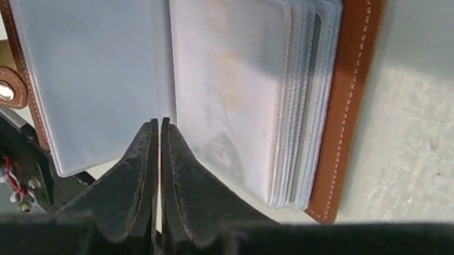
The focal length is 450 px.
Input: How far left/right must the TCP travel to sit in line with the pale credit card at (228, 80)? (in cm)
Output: 2.7 right
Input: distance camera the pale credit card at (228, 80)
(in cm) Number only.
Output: 17.1
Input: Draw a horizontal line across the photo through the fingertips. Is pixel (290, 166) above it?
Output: no
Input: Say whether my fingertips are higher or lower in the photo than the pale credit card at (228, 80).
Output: lower
